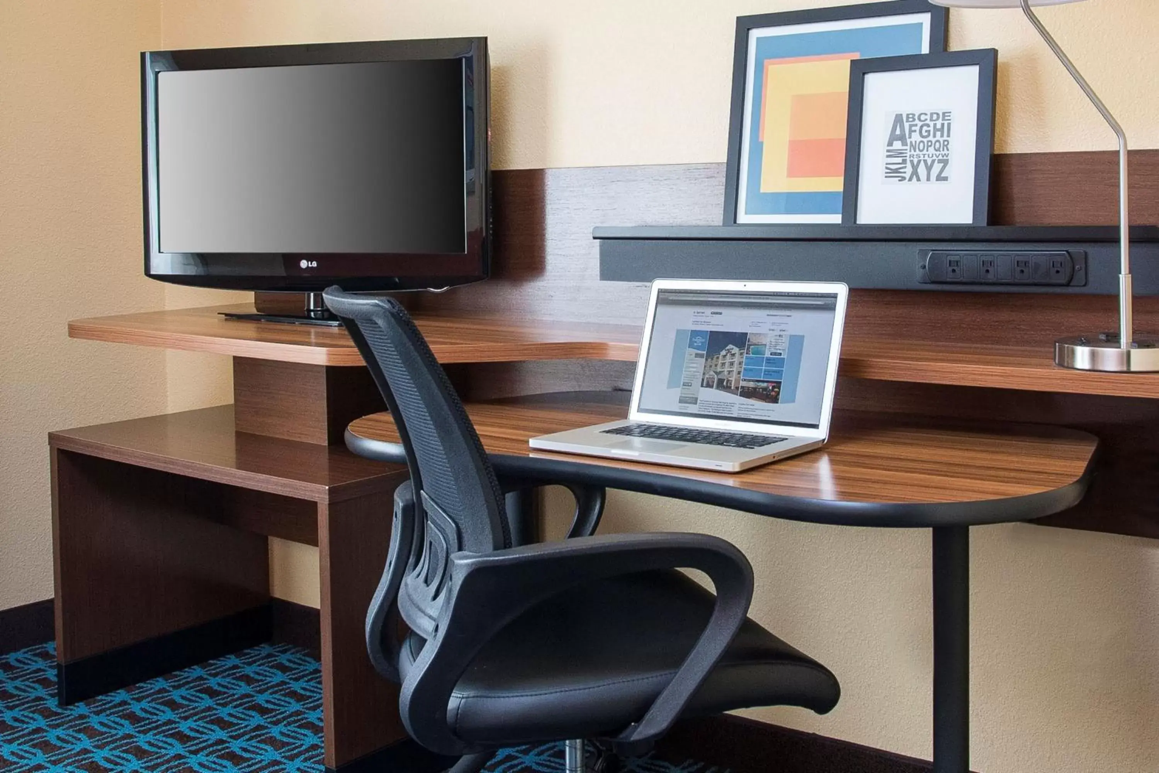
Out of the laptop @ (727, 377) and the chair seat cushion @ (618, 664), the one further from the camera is the laptop.
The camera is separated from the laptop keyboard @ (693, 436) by two hundred sixty-eight centimetres.
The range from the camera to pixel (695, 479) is two hundred forty-five centimetres.
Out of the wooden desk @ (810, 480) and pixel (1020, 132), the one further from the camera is pixel (1020, 132).
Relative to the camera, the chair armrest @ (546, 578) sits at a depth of two hundred twenty-eight centimetres.
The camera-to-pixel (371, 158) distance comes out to three hundred forty-three centimetres.
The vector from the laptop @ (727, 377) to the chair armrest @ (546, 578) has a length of sixty-one centimetres.
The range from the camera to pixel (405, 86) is three hundred forty centimetres.
